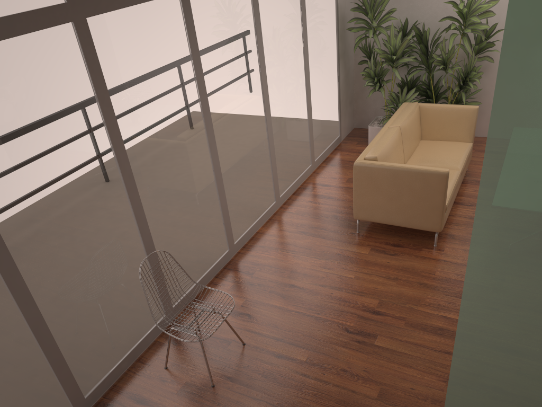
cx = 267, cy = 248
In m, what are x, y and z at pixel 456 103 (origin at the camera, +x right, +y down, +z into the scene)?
(2.48, -1.91, 6.13)

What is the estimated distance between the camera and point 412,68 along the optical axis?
5.98m

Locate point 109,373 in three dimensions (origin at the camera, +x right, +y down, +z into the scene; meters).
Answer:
(-1.18, 0.93, 3.48)

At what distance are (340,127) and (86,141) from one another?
4.53m

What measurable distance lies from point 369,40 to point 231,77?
3249mm

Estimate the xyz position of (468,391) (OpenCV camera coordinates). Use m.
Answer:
(1.09, 0.78, 2.55)

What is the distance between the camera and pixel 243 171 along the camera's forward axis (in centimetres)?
463

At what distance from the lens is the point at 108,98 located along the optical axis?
299 centimetres

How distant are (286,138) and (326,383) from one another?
2978 millimetres

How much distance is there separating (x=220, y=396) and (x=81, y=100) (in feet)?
7.12

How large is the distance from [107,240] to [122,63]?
3.85 ft

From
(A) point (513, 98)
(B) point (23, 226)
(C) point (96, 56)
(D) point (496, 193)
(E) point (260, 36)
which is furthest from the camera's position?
(E) point (260, 36)

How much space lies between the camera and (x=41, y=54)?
2.55 metres

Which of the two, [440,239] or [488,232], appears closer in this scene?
[488,232]

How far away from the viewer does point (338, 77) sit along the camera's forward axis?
6.33 meters

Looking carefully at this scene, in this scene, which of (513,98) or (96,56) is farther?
(96,56)

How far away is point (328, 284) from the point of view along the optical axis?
13.9 ft

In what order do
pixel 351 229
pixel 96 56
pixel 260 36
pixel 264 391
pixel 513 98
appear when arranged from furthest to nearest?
pixel 351 229 → pixel 260 36 → pixel 264 391 → pixel 96 56 → pixel 513 98

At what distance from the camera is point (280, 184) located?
5.41 metres

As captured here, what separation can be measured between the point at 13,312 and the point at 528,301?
2.70 meters

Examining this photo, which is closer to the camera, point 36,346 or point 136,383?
point 36,346

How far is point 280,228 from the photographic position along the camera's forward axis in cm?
512

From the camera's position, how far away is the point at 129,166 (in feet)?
10.7
